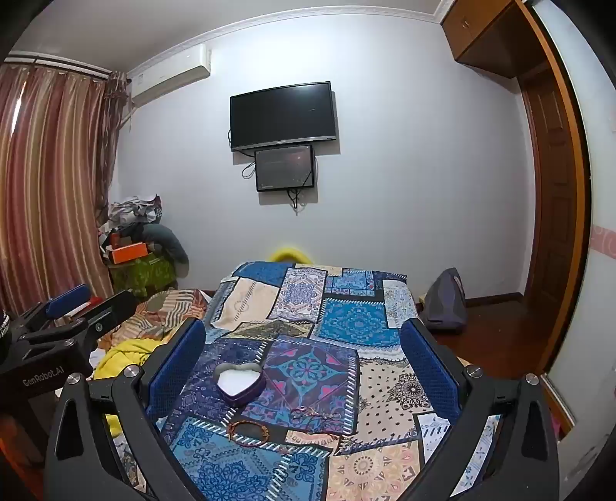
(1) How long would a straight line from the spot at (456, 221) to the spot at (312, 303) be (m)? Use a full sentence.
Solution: The Euclidean distance from the spot at (456, 221) to the spot at (312, 303) measures 1.32 m.
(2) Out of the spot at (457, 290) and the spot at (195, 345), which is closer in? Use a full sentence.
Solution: In the depth comparison of the spot at (457, 290) and the spot at (195, 345), the closer one is the spot at (195, 345).
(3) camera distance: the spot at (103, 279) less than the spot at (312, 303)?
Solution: nope
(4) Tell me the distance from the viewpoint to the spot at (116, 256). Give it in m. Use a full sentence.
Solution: Measured from the camera, the spot at (116, 256) is 1.33 m away.
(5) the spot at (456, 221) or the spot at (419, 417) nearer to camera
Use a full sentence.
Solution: Of the spot at (456, 221) and the spot at (419, 417), the shallower in depth is the spot at (419, 417).
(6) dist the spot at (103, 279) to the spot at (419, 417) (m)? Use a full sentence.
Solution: As the crow flies, the spot at (103, 279) to the spot at (419, 417) is 2.13 m.
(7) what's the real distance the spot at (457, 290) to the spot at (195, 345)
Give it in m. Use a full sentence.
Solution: From the spot at (457, 290) to the spot at (195, 345) it is 1.70 m.
